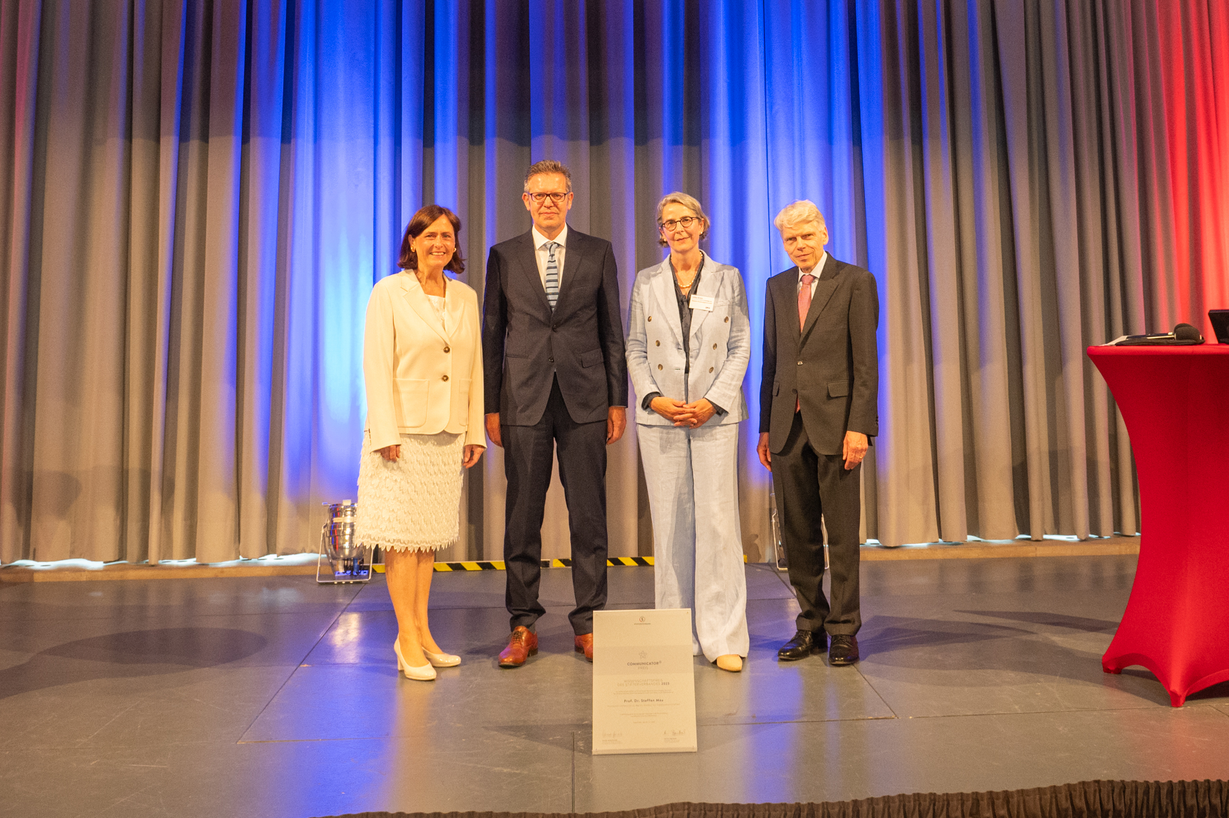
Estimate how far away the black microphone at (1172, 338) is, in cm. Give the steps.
Opposite edges: (1106, 343), (1204, 340)
Physical span parallel to the image plane ≈ 27.2 cm
Apparent span = √((1204 − 1106)² + (343 − 340)²) = 98 px
Focal length ≈ 860 px
Distance = focal length × physical span / apparent span = 860 × 27.2 / 98 = 238.7 cm
